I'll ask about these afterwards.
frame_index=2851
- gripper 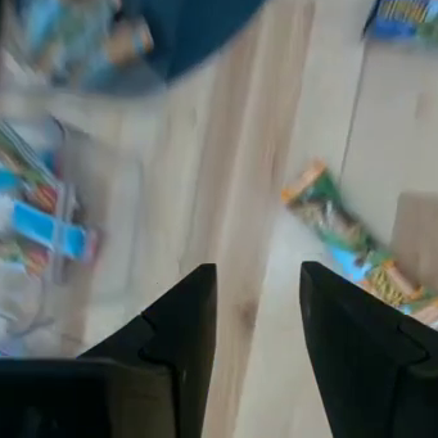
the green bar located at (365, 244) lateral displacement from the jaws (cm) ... 9 to the right
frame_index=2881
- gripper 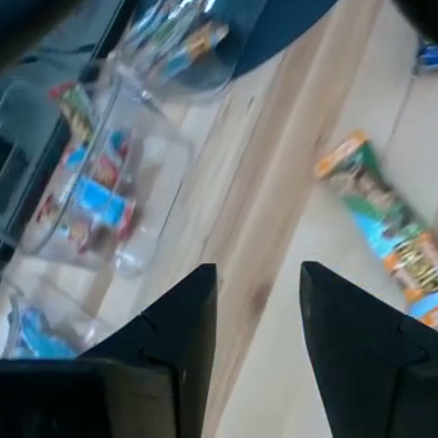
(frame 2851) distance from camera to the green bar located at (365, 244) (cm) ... 29
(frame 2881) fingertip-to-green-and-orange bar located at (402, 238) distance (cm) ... 16
